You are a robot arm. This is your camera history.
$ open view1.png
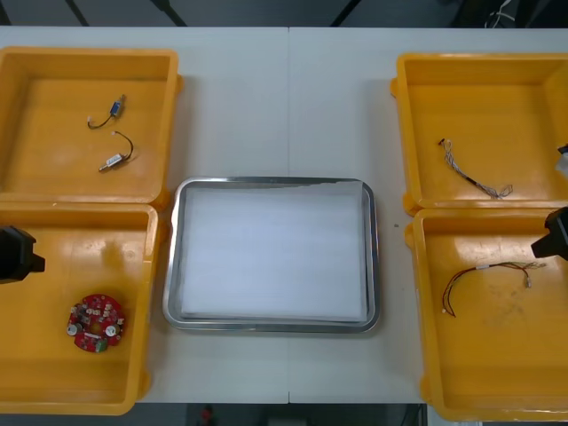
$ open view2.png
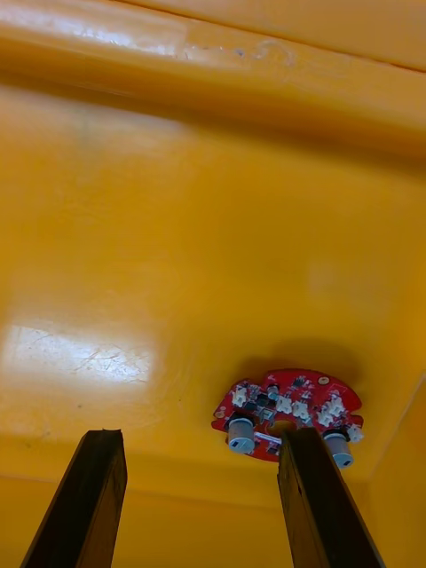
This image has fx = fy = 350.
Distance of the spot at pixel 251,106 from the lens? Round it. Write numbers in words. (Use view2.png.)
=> Twelve centimetres
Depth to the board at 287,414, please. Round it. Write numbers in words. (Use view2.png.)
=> Twenty-two centimetres
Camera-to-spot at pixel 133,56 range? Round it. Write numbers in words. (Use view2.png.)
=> Ten centimetres
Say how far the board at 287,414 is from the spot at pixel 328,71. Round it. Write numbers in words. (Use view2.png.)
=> Nineteen centimetres
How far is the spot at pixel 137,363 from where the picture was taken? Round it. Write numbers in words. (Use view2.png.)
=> Twenty-two centimetres
